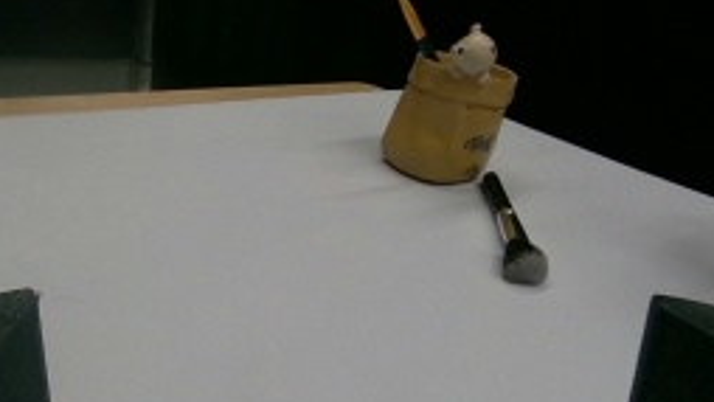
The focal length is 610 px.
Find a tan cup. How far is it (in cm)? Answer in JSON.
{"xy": [448, 119], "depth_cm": 41.5}
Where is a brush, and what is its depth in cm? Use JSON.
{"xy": [527, 262], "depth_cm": 32.8}
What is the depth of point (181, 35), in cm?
190.2
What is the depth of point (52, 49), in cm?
168.4
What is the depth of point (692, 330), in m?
0.078
